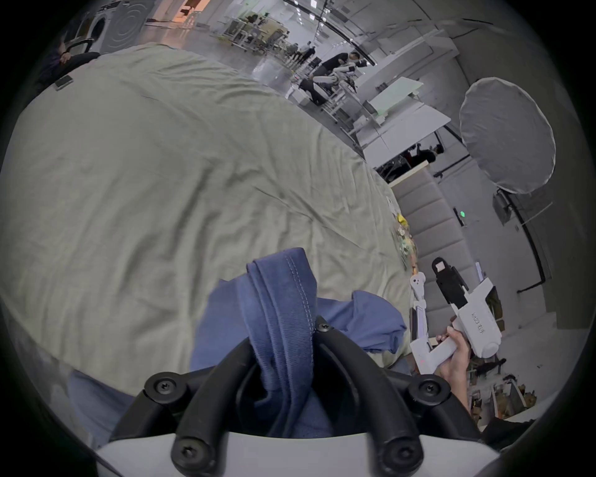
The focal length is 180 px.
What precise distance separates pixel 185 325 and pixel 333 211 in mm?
451

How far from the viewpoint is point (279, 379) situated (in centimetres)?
6.8

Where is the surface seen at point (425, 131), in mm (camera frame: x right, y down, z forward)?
(1980, -1674, 1939)

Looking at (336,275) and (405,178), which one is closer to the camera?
(336,275)

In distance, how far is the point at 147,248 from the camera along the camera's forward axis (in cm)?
17.5

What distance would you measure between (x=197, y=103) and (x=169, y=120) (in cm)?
12.6

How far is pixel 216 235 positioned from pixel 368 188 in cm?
81.5

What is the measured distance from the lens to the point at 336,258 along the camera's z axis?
0.42 metres

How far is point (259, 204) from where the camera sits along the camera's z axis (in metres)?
0.33

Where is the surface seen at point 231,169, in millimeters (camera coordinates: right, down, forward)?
(-132, -139, 317)

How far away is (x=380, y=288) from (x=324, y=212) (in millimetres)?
302

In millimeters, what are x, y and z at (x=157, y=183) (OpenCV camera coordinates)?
(-218, -87, 209)

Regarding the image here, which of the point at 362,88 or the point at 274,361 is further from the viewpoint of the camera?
the point at 362,88

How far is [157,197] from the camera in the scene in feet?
0.67

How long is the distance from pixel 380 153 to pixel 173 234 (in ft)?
11.05

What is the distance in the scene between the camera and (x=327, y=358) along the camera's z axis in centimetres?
7.0

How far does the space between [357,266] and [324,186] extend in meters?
0.26

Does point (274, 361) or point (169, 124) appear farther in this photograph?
point (169, 124)

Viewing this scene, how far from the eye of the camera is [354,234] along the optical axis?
53.0 centimetres

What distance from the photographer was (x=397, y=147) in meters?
2.38

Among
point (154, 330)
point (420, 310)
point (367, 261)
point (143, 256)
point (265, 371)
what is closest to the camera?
point (265, 371)

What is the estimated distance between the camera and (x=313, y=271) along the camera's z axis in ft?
1.15

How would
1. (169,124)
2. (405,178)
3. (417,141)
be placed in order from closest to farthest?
(169,124)
(405,178)
(417,141)
